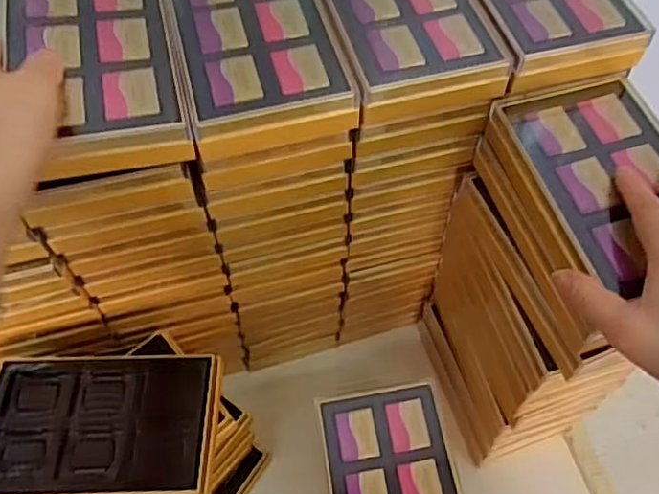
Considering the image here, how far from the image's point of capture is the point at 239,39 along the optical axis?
0.401 metres

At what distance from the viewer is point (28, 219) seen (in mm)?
404

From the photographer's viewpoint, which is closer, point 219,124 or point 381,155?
point 219,124

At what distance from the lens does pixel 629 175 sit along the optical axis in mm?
367

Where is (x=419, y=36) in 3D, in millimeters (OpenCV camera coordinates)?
(61, -144, 402)

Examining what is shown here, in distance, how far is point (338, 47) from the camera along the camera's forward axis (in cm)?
39.6

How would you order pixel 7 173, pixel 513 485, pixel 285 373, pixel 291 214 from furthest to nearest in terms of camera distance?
pixel 285 373 → pixel 513 485 → pixel 291 214 → pixel 7 173

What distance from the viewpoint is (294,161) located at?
16.74 inches

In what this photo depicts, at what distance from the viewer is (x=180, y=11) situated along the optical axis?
416 millimetres

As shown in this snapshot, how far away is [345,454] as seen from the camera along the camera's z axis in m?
0.499

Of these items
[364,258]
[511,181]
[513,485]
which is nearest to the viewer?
[511,181]

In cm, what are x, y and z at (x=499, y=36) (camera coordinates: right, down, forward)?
(11.7, -14.5, 40.1)

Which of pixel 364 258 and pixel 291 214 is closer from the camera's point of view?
pixel 291 214

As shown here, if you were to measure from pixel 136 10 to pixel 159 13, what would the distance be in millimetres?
16

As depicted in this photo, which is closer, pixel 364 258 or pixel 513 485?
pixel 364 258

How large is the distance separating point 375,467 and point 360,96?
296 millimetres

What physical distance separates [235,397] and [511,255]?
1.365 ft

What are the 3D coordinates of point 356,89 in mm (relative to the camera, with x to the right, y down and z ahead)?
(17, -101, 379)

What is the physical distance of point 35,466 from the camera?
1.535 feet

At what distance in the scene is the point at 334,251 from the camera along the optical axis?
54.2 cm

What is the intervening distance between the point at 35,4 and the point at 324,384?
1.648ft

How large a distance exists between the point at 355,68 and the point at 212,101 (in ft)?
0.309

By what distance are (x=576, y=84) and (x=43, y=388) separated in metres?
0.462
